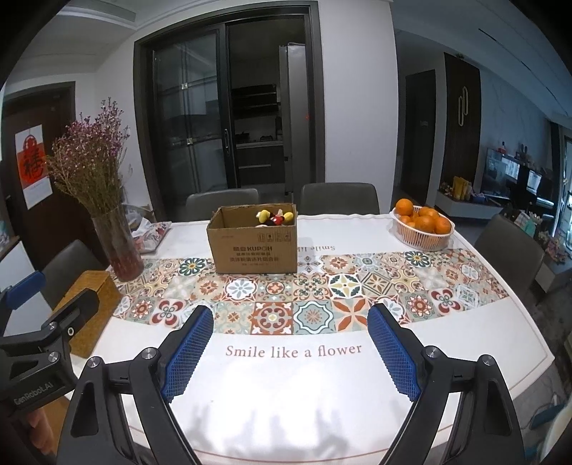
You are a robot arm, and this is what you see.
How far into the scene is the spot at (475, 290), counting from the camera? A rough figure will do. 48cm
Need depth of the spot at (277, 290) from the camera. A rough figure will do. 56cm
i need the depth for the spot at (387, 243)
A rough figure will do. 73cm
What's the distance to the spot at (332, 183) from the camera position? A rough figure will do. 97cm
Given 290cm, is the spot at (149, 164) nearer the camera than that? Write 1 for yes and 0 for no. 1
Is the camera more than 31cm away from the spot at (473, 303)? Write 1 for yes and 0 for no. 1
